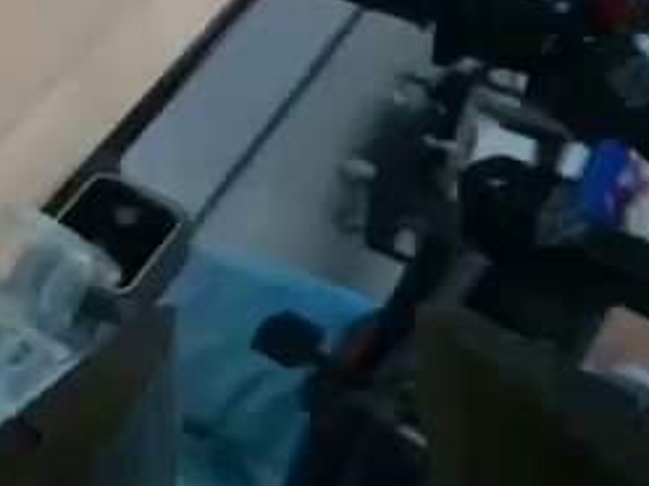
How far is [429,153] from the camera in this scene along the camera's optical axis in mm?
3592

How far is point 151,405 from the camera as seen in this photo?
83mm

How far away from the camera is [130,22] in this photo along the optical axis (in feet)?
1.06

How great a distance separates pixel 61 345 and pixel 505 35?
1.691ft

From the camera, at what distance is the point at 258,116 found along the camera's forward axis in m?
2.49

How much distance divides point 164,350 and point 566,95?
0.65 metres

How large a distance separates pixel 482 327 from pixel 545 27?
0.64 meters

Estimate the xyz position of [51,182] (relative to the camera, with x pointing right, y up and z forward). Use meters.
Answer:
(-0.106, 0.023, 0.319)

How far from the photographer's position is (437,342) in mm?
100

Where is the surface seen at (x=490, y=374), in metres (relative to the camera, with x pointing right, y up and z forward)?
(0.016, -0.013, 0.086)

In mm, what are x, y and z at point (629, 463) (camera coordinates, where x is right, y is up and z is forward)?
(22, -16, 69)

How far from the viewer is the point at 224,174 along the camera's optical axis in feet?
8.03

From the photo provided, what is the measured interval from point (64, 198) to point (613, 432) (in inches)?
11.31

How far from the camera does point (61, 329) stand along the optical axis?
11.90 inches

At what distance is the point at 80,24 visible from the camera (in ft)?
0.97

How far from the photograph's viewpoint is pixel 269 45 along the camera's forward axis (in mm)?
2350

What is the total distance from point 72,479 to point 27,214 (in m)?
0.27
